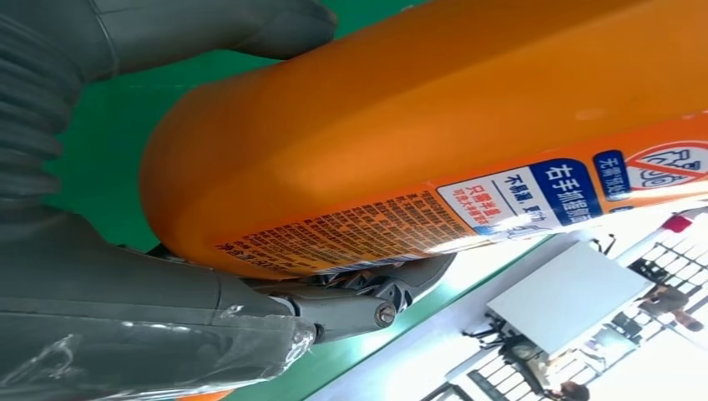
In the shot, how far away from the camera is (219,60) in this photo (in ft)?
0.52

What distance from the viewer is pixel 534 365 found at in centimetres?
121.5

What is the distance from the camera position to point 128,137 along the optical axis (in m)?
0.16

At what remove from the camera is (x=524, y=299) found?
4.185 feet

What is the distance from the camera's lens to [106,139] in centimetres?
15.1

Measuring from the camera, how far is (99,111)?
5.66 inches

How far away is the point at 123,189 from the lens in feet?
0.55

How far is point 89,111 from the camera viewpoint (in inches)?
5.59

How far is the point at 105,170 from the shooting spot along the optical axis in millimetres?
158
